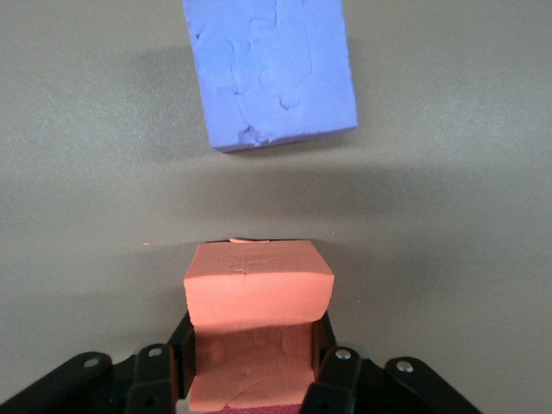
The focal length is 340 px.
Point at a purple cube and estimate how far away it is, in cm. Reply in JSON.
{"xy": [272, 70], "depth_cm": 13.2}
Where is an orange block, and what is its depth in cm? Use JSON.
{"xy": [257, 323], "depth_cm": 14.0}
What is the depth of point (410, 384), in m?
0.099
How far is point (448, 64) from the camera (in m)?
0.196
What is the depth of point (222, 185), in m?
0.194
